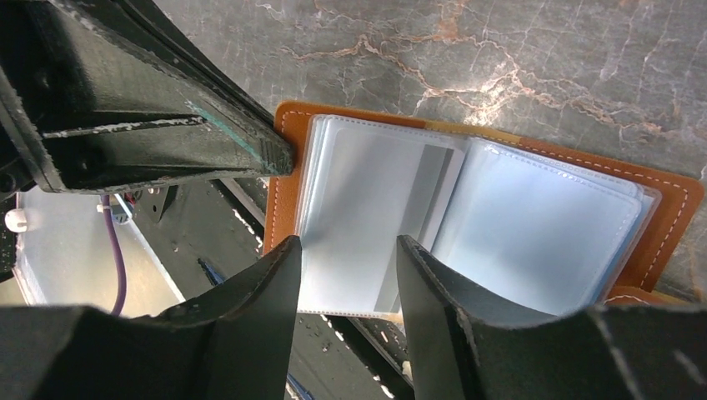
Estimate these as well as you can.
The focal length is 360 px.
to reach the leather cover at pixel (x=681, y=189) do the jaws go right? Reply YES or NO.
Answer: YES
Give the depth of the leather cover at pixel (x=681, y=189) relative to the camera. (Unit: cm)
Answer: 11.8 centimeters
